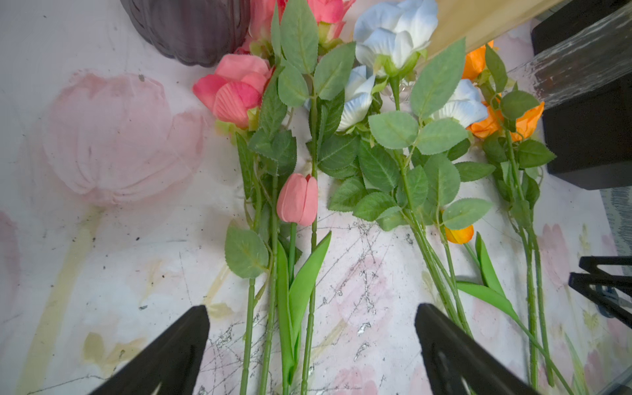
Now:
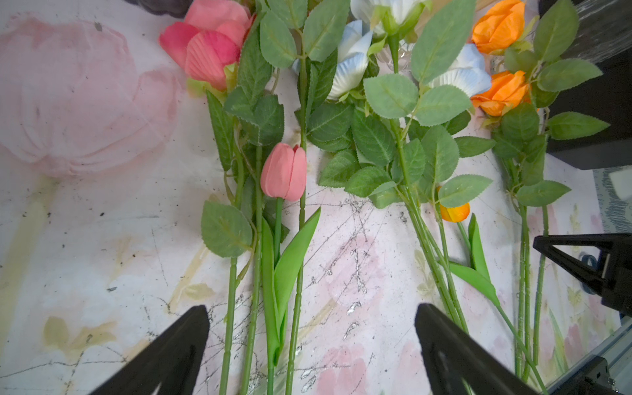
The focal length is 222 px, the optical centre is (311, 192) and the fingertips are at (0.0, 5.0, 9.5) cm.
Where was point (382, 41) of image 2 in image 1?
[384, 81]
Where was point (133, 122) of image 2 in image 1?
[166, 157]
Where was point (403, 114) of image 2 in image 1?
[405, 145]
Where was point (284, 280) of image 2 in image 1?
[298, 300]
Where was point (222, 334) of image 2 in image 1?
[240, 352]
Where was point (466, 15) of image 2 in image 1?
[458, 61]
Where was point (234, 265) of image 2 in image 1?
[252, 286]
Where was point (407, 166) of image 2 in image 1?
[410, 191]
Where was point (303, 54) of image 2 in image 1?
[314, 94]
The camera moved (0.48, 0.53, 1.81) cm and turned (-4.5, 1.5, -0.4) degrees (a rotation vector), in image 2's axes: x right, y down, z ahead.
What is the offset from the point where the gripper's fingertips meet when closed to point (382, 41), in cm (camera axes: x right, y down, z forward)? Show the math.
In image 1: (384, 81)
Lens distortion: small
With the camera's turn undone = (384, 81) rotated by (4.5, -1.5, 0.4) degrees = (382, 60)
Disparity in y = 60 - 41 = 19 px
Pixels from centre = 60 - 192 = -132 px
Depth = (focal length × move down - pixels from centre × move ahead) / disparity = (222 × 0.53 - (-132) × 1.81) / 19 = (117.66 - (-238.92)) / 19 = 356.58 / 19 = 18.8 cm
Right of the camera ≈ 6.0 cm
Down from the camera ≈ -12.0 cm
Offset = (right, down, depth) - fingertips = (6.0, -12.0, 18.8) - (0.0, 5.0, 9.5) = (6.0, -17.0, 9.3) cm
If I closed now, would that point be between the fingertips? no
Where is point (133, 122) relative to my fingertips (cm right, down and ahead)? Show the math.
In image 1: (166, 157)
Lens distortion: small
With the camera's turn undone = (166, 157) rotated by (4.5, -1.5, 0.4) degrees = (155, 137)
Disparity in x = 155 - 133 = 22 px
Pixels from centre = 155 - 311 = -156 px
Depth = (focal length × move right - pixels from centre × move ahead) / disparity = (222 × 0.48 - (-156) × 1.81) / 22 = (106.56 - (-282.36)) / 22 = 388.92 / 22 = 17.7 cm
Right of the camera ≈ -14.3 cm
Down from the camera ≈ -5.2 cm
Offset = (right, down, depth) - fingertips = (-14.3, -5.2, 17.7) - (0.0, 5.0, 9.5) = (-14.3, -10.2, 8.2) cm
If I closed now, would that point be between the fingertips? no
